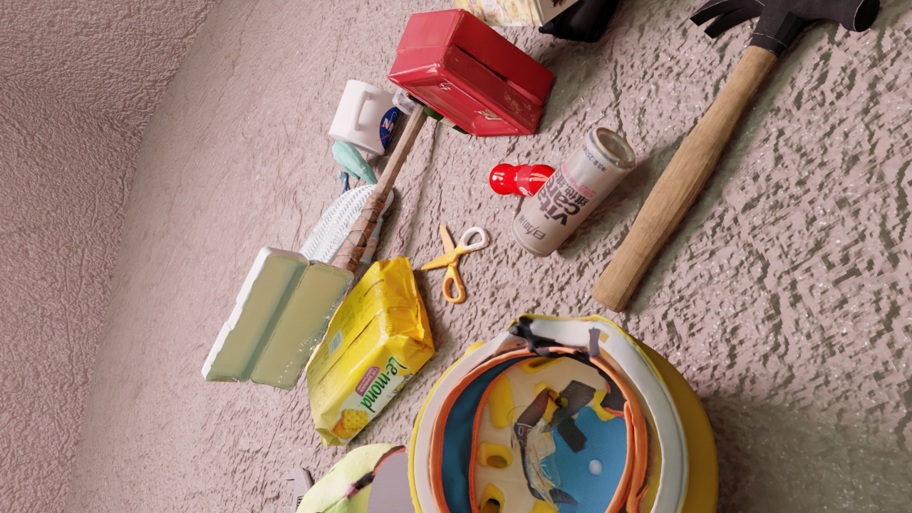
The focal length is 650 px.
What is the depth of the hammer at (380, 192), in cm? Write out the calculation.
Opposite edges: (425, 113), (342, 269)
True span across the view ~ 24.8 cm
Span in pixels = sqrt((425 - 342)**2 + (269 - 113)**2) = 177 px
Distance = focal length * true span / span in pixels = 650 * 24.8 / 177 = 91.1 cm
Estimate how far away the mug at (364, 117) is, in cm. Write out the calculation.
Opposite edges: (380, 88), (357, 148)
True span across the view ~ 10.2 cm
Span in pixels = sqrt((380 - 357)**2 + (148 - 88)**2) = 64 px
Distance = focal length * true span / span in pixels = 650 * 10.2 / 64 = 103.6 cm
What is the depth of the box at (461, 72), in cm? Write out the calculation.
Opposite edges: (404, 29), (539, 119)
True span across the view ~ 19.0 cm
Span in pixels = sqrt((539 - 404)**2 + (119 - 29)**2) = 162 px
Distance = focal length * true span / span in pixels = 650 * 19.0 / 162 = 76.2 cm
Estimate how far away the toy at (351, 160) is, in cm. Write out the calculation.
Opposite edges: (334, 143), (375, 184)
True span across the view ~ 9.3 cm
Span in pixels = sqrt((375 - 334)**2 + (184 - 143)**2) = 58 px
Distance = focal length * true span / span in pixels = 650 * 9.3 / 58 = 104.2 cm
